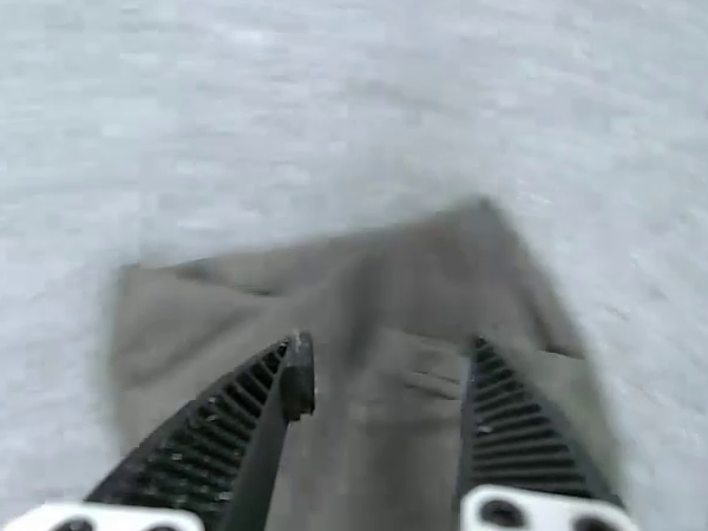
the dark shirt @ (359,281) depth (from camera) = 23.9cm
the spot at (243,208) depth (from camera) = 23.6cm
the spot at (222,484) depth (from camera) = 8.4cm
the spot at (122,499) depth (from camera) = 7.9cm
the spot at (269,430) depth (from camera) = 10.4cm
the spot at (205,155) depth (from camera) = 23.9cm
